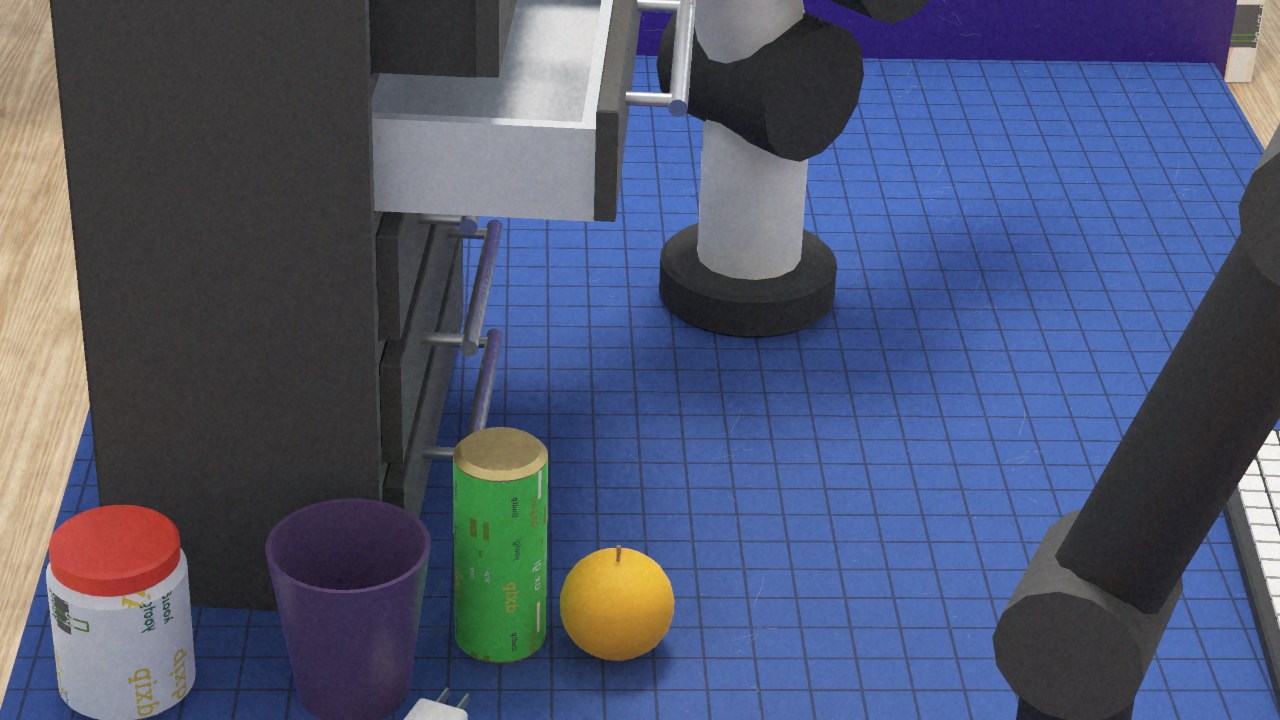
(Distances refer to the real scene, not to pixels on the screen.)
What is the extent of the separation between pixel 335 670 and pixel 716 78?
1.768 ft

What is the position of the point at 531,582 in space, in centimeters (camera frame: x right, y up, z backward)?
(-6.2, -12.6, -139.6)

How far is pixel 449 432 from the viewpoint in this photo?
64.34 inches

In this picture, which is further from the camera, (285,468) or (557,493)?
(557,493)

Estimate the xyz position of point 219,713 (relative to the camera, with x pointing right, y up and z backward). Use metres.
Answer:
(-0.236, -0.198, -1.376)

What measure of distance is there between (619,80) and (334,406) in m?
0.245

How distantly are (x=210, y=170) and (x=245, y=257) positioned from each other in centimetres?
5.4

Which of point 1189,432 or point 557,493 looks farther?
point 557,493

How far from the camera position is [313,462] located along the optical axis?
1.404 m

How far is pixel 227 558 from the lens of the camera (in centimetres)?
144.1

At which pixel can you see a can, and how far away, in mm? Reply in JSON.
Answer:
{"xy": [500, 544], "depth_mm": 1374}

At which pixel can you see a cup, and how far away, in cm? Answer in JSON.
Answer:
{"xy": [355, 627], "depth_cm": 132.4}

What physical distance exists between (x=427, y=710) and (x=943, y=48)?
1026mm

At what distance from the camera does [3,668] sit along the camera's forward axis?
246.9 cm

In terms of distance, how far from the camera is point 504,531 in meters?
1.369

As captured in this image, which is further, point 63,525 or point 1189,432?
point 63,525

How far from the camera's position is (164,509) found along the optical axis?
4.677 feet

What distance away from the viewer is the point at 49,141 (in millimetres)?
3503

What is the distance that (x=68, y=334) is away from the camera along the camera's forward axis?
3.040 metres
